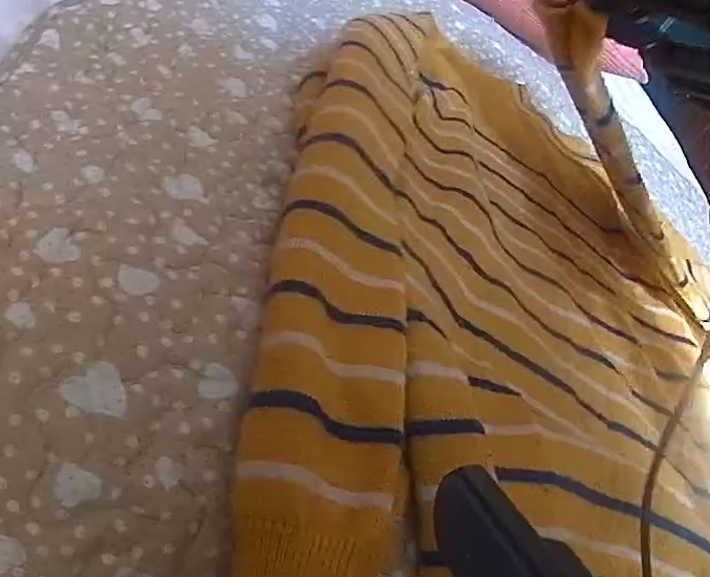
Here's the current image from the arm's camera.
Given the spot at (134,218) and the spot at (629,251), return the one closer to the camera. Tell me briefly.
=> The spot at (134,218) is nearer.
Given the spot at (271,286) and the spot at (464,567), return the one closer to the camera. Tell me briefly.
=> The spot at (464,567) is nearer.
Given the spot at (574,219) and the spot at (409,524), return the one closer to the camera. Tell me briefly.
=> The spot at (409,524) is nearer.
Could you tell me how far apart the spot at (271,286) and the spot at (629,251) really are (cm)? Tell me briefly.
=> Straight line: 37.4 centimeters.
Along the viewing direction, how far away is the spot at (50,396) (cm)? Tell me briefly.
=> Around 16.0 centimeters.
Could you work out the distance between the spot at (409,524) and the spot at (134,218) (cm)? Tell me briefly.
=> roughly 13.9 centimeters
